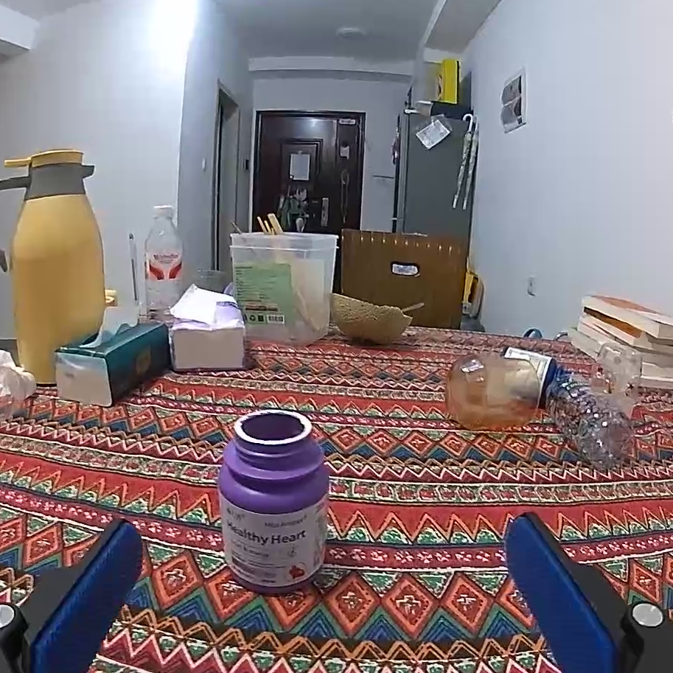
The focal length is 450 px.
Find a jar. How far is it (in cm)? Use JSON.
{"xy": [274, 478], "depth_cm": 22.3}
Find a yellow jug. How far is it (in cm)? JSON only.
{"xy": [57, 258], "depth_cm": 47.7}
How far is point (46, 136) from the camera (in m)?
2.367
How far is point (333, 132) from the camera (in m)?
4.314
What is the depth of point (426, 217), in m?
3.032
